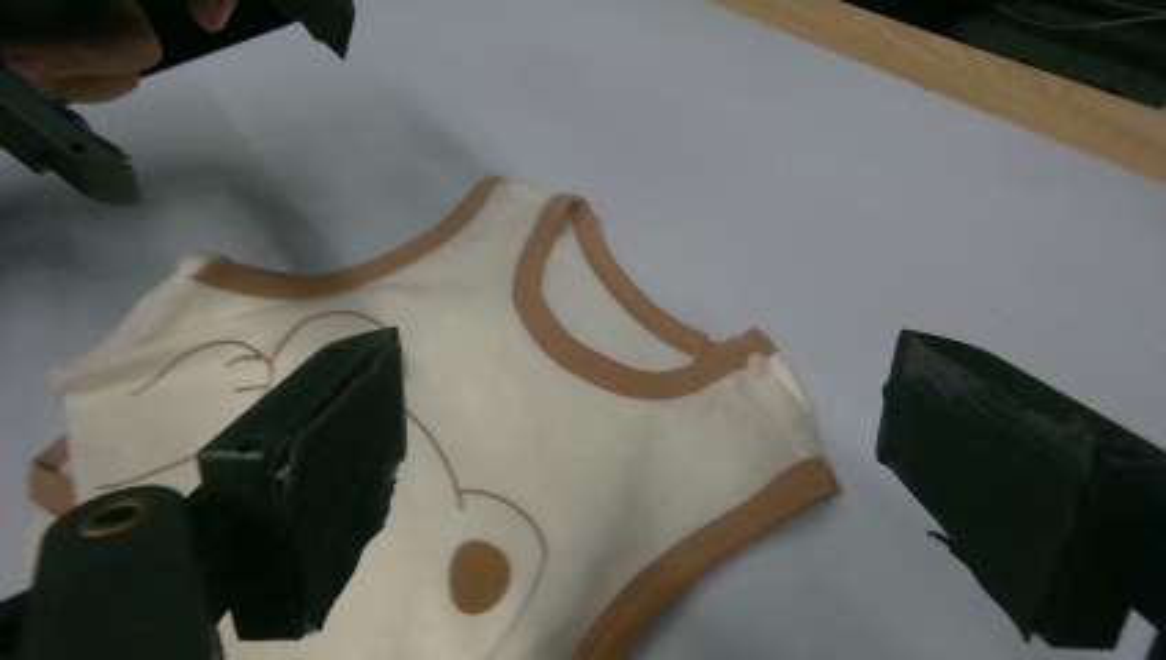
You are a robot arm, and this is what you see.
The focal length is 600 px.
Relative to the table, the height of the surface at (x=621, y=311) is 0 millimeters.
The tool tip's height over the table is 105 millimeters.
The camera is 198 millimeters above the table.
